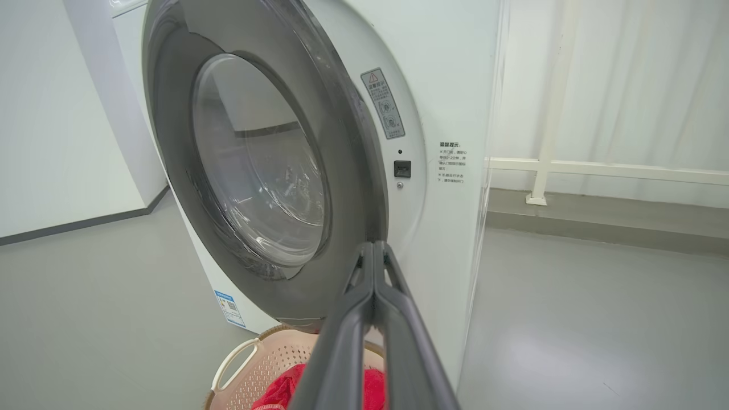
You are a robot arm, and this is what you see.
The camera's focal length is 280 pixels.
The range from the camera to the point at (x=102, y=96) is 53 inches.
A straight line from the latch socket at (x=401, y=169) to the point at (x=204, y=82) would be 13 inches long.
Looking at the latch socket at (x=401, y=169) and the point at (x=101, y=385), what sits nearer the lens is the latch socket at (x=401, y=169).
